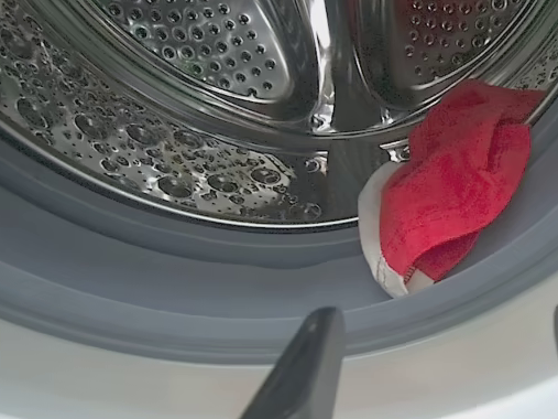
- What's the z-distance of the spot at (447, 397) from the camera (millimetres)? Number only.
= 245
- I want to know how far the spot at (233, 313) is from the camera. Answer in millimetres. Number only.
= 247
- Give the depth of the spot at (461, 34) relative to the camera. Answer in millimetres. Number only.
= 514
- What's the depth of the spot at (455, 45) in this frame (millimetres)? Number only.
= 521
